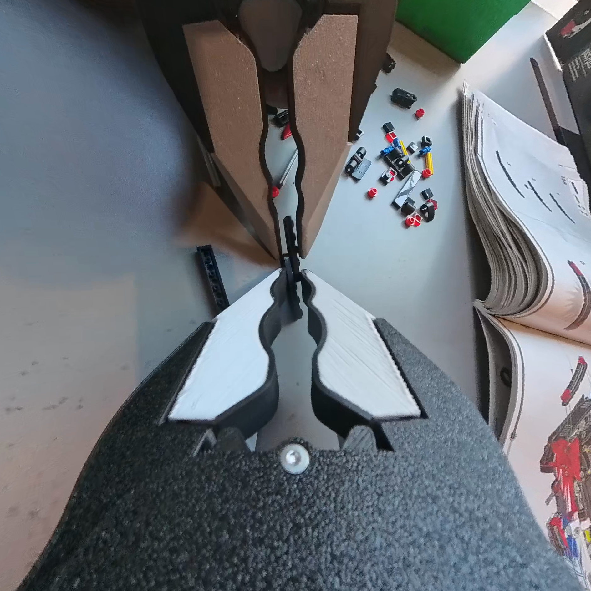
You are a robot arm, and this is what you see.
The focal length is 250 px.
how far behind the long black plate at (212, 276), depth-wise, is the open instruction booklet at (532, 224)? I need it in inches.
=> 2.3 in
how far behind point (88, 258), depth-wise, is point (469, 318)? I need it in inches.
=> 3.1 in
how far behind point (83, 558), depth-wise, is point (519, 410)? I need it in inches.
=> 4.9 in
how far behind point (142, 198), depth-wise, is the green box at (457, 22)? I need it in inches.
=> 4.7 in
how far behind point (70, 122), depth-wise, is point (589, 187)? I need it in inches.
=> 7.9 in
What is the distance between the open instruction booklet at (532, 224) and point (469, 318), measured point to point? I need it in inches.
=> 3.4 in
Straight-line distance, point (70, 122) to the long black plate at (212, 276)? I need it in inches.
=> 4.4 in
